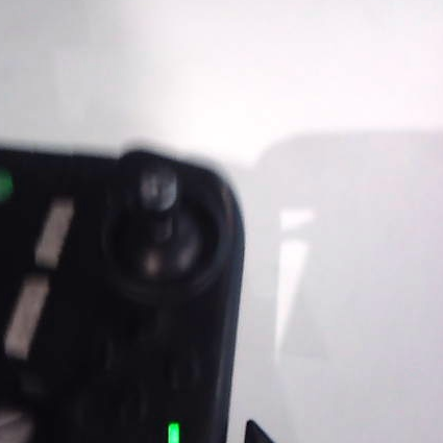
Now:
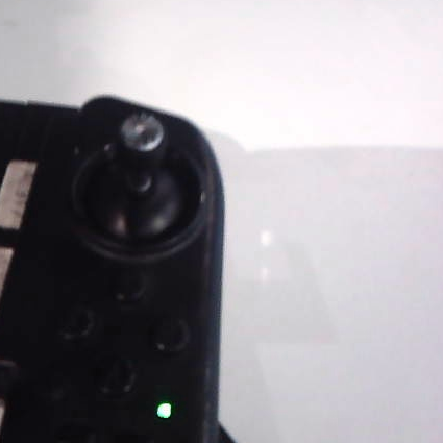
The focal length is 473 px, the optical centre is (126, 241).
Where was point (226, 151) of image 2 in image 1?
[206, 149]
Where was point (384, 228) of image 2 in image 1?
[360, 199]
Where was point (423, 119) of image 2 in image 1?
[390, 92]
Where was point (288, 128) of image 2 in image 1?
[261, 120]
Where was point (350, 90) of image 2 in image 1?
[317, 75]
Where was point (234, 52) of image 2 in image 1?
[204, 58]
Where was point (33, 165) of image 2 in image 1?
moved
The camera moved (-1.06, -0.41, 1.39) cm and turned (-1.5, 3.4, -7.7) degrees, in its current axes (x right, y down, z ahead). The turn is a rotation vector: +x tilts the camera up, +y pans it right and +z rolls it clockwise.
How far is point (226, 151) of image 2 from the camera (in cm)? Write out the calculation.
In image 1: (206, 149)
Lens distortion: small
With the camera's turn undone = (206, 149) rotated by (1.5, -3.4, 7.7) degrees = (190, 147)
Parallax in x = 190 - 226 = -36 px
Pixels from centre = 190 - 126 = 64 px
Depth = (focal length · move right - pixels from centre · move ahead) / parallax = (473 · (-1.06) - 64 · 1.39) / (-36) = (-501.38 - 88.96) / (-36) = -590.34 / (-36) = 16.4 cm
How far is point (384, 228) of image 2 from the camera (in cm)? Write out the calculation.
In image 1: (360, 199)
Lens distortion: small
With the camera's turn undone = (360, 199) rotated by (1.5, -3.4, 7.7) degrees = (331, 217)
Parallax in x = 331 - 384 = -53 px
Pixels from centre = 331 - 126 = 205 px
Depth = (focal length · move right - pixels from centre · move ahead) / parallax = (473 · (-1.06) - 205 · 1.39) / (-53) = (-501.38 - 284.95) / (-53) = -786.33 / (-53) = 14.8 cm
